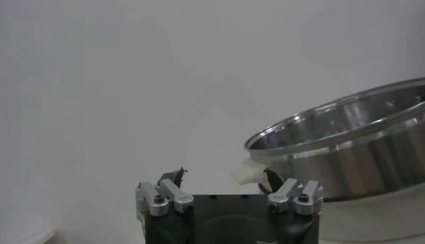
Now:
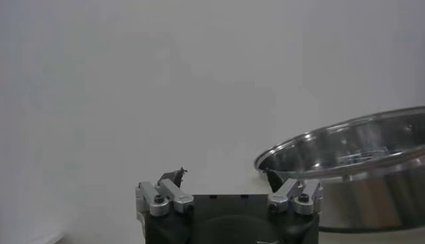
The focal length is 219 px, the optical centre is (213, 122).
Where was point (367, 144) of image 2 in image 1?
[354, 122]
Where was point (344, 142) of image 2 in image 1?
[333, 122]
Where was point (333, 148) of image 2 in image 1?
[322, 128]
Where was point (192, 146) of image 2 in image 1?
[183, 136]
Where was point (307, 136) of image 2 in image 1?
[296, 118]
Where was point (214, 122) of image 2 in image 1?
[204, 110]
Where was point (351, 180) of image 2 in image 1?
[337, 149]
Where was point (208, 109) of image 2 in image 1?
[198, 98]
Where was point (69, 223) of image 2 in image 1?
[62, 219]
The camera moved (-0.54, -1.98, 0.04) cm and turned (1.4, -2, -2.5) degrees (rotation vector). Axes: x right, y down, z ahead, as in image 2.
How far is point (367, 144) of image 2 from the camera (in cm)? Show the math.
Same point in image 1: (354, 122)
Lens distortion: small
With the camera's turn undone = (354, 122) rotated by (-1.4, 2, 2.5) degrees = (365, 134)
Disparity in y = 134 - 144 = -10 px
Pixels from centre = 134 - 122 = 12 px
Depth = (focal length * move down - pixels from centre * move ahead) / disparity = (219 * (-1.98) - 12 * 0.04) / (-10) = (-433.62 - 0.48) / (-10) = -434.1 / (-10) = 43.4 cm
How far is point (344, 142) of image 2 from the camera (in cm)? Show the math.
Same point in image 1: (333, 122)
Lens distortion: small
With the camera's turn undone = (333, 122) rotated by (-1.4, 2, 2.5) degrees = (343, 133)
Disparity in y = 133 - 142 = -9 px, too small to triangulate
Depth ≈ 46.0 cm
